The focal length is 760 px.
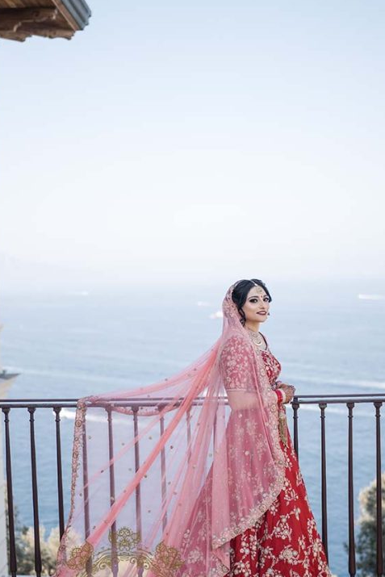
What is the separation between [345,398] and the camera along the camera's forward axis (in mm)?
3710

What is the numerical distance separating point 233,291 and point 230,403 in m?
0.51

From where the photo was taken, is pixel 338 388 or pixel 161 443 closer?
pixel 161 443

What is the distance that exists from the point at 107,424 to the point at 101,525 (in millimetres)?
477

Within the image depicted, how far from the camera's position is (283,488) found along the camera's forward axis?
10.8ft

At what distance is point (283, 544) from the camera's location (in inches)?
128

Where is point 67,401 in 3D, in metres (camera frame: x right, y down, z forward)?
(-0.61, 0.55, 3.65)

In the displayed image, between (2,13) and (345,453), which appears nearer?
(2,13)

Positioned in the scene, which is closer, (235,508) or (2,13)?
(235,508)

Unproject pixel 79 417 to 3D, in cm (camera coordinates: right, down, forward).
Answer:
(-54, 62, 359)

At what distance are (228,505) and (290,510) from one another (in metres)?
0.28

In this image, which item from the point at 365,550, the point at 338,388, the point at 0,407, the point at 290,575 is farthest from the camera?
the point at 338,388

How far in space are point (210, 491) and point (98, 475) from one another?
1.89ft

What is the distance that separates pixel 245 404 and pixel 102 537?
96 cm

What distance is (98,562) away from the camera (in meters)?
3.50

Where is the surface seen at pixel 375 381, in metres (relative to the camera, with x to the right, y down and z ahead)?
(17.56, 8.93, 72.90)

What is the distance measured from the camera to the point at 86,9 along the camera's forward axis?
8.49 meters

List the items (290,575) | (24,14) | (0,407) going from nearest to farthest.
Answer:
(290,575)
(0,407)
(24,14)

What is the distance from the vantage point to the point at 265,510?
3.27 m

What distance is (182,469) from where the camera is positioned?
3.40m

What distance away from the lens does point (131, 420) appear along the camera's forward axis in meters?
3.63

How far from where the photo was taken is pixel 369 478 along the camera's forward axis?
50905mm

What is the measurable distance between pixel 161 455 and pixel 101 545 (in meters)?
0.52
